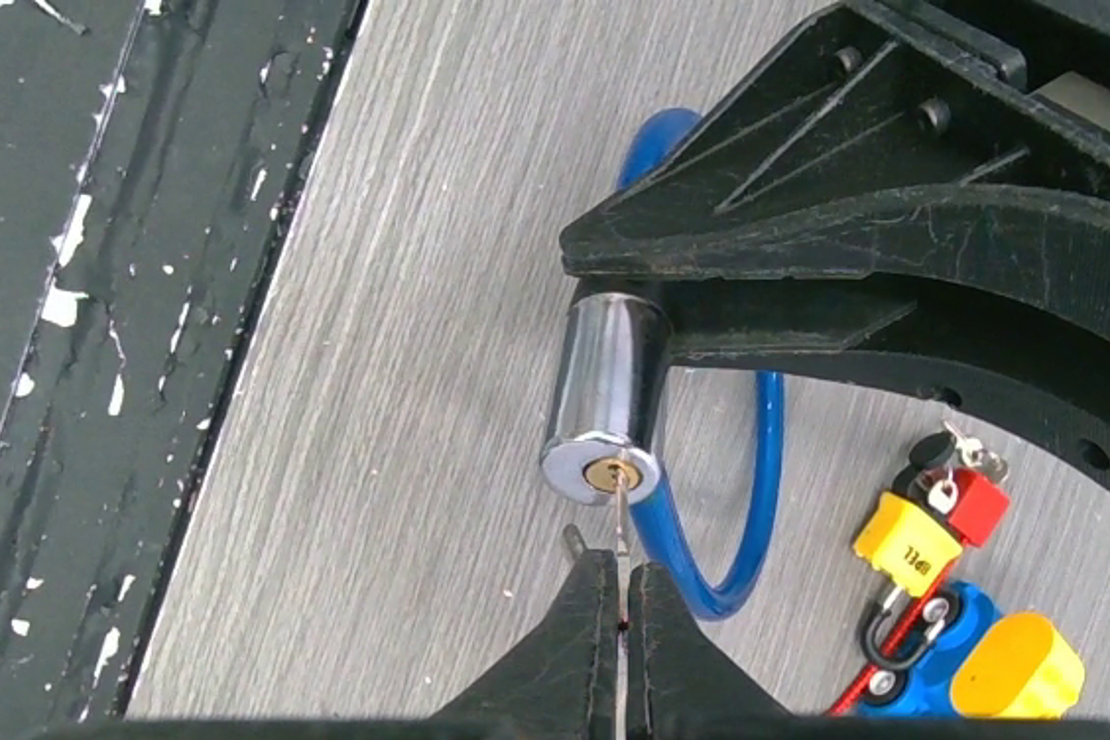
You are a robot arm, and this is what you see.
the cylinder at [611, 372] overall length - 0.046m
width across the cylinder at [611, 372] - 0.022m
